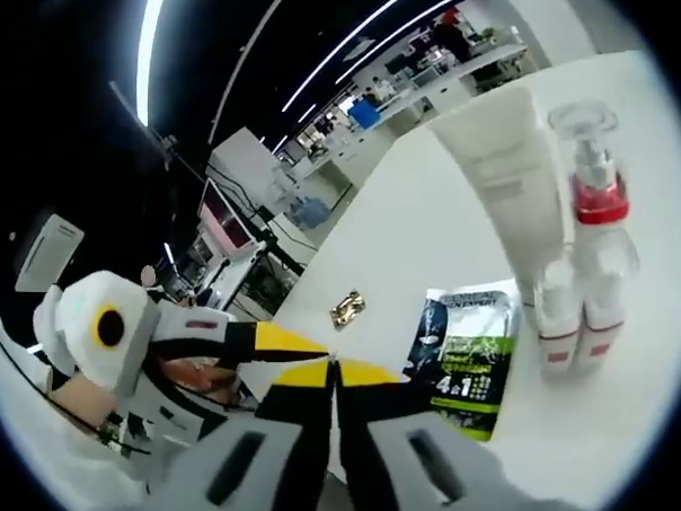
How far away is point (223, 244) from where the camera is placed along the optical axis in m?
0.801

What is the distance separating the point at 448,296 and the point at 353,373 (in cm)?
20.5

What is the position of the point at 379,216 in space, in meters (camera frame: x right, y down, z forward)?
(0.095, -0.096, 0.566)

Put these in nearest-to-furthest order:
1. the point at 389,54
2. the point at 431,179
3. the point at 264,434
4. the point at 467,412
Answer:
the point at 264,434 → the point at 467,412 → the point at 431,179 → the point at 389,54

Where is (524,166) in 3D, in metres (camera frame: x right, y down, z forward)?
(0.089, -0.043, 0.083)

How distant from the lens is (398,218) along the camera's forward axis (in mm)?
487

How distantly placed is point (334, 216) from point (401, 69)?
3322mm

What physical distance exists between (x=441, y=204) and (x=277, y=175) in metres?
3.883

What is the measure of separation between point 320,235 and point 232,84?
2.733 metres

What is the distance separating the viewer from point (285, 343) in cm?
14.3

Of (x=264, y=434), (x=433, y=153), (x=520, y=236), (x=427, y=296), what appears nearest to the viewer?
(x=264, y=434)

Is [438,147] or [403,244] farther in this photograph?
[438,147]

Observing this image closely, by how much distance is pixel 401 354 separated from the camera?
0.248m

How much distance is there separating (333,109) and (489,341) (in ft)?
18.280

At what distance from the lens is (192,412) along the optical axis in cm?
10.2

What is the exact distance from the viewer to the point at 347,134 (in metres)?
2.925

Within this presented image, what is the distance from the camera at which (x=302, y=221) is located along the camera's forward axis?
12.085 feet

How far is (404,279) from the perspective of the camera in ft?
1.117

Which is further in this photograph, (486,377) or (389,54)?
(389,54)

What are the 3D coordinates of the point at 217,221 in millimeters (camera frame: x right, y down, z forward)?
(-408, -112, 704)

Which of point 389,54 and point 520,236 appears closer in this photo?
point 520,236

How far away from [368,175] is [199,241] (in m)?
2.119

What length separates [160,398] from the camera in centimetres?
10.0
